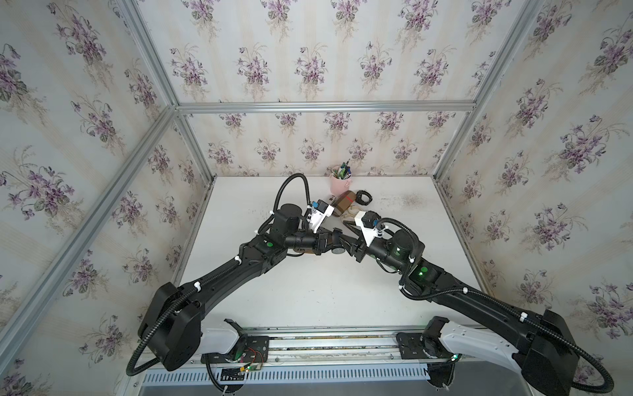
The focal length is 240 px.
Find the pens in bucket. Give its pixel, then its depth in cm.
(344, 172), 107.2 cm
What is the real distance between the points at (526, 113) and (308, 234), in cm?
79.6
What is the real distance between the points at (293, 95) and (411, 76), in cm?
45.5
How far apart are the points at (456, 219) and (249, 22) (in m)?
1.139
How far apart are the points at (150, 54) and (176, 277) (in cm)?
79.3
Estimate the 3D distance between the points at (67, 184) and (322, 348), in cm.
80.1
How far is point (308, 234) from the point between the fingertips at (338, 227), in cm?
9.3
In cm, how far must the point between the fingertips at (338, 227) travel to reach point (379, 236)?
13.1
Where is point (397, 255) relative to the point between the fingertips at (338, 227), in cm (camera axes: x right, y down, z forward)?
12.8, 5.0, -13.2
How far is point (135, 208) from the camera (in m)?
0.767
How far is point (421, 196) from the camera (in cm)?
114.5
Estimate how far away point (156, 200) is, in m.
0.865
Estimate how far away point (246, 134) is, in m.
1.075
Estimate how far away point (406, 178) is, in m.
1.246
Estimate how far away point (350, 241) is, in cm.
63.1
